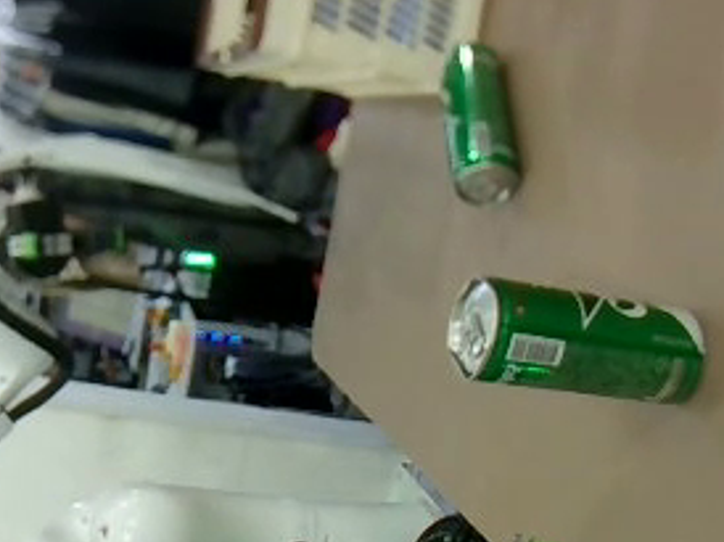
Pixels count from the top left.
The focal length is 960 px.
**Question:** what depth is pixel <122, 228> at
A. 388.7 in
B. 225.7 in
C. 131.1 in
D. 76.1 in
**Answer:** D. 76.1 in

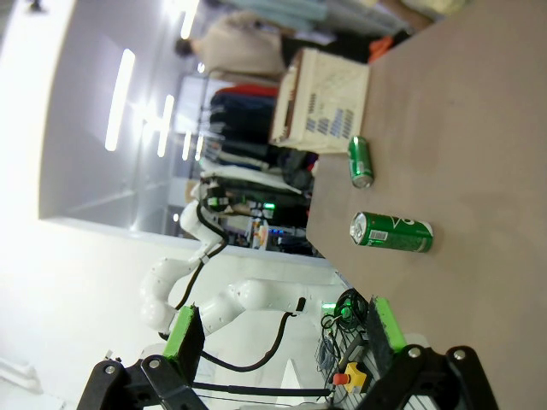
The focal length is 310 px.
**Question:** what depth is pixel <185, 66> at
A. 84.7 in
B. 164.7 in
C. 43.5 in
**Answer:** B. 164.7 in

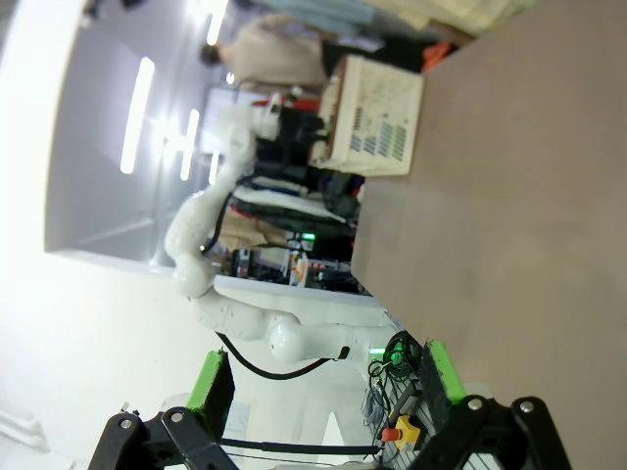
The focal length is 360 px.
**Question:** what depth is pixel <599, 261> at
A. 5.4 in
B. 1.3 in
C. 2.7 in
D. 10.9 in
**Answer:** D. 10.9 in

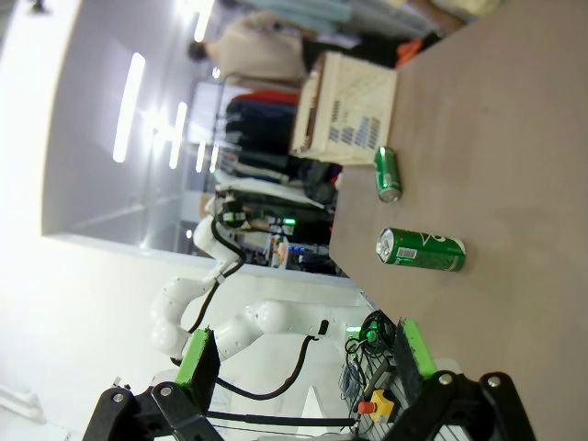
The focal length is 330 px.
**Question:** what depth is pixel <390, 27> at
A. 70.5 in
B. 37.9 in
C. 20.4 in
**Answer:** A. 70.5 in

